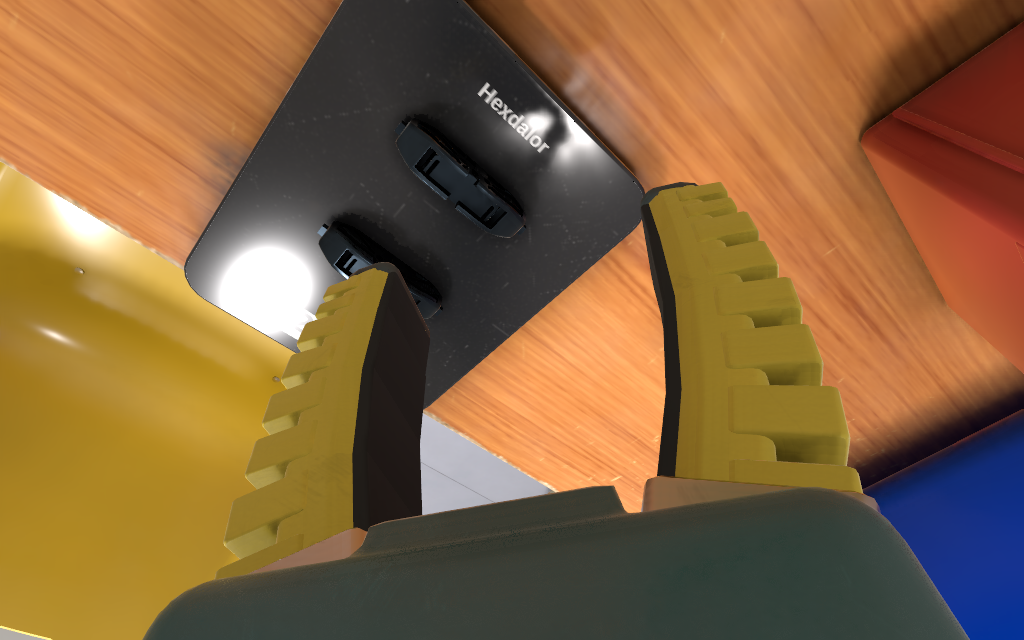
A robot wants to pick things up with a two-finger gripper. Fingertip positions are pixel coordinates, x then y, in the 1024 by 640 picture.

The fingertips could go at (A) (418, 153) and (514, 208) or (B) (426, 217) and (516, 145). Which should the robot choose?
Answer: B

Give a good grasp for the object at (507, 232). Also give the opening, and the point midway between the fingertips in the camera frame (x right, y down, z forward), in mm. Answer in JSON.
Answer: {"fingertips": [[440, 207], [492, 148]], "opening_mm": 40, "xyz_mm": [-23, -69, 249]}

